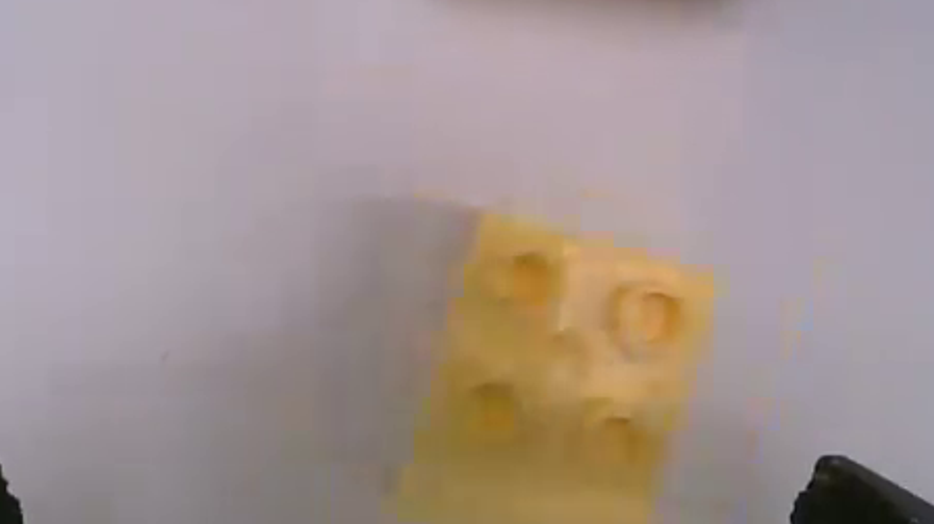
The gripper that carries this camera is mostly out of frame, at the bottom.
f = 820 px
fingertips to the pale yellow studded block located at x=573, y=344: 3 cm
